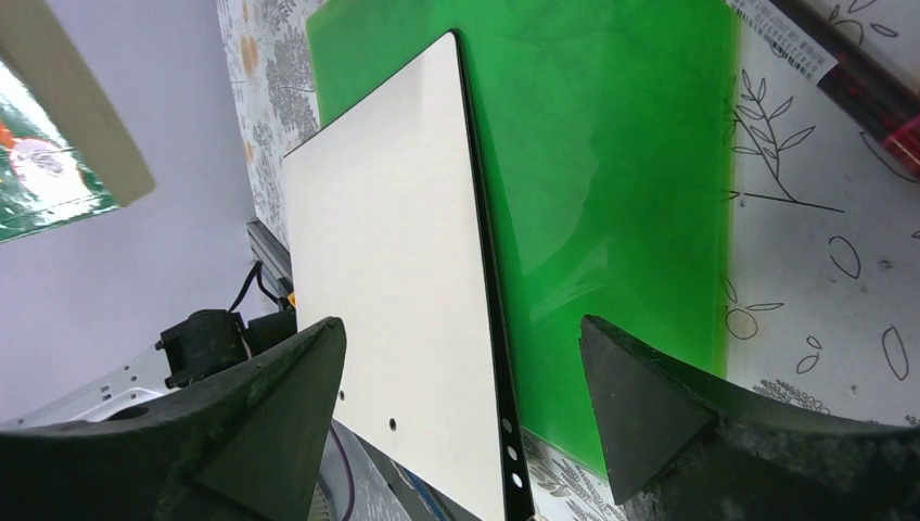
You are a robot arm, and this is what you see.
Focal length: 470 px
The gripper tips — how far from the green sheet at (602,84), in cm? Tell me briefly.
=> From the end effector fingertips to the green sheet at (602,84) it is 9.2 cm.
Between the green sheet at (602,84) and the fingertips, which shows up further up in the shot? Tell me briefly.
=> In the shot, the green sheet at (602,84) appears further up.
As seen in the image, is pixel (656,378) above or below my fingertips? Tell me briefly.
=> Pixel (656,378) appears below the fingertips in the image.
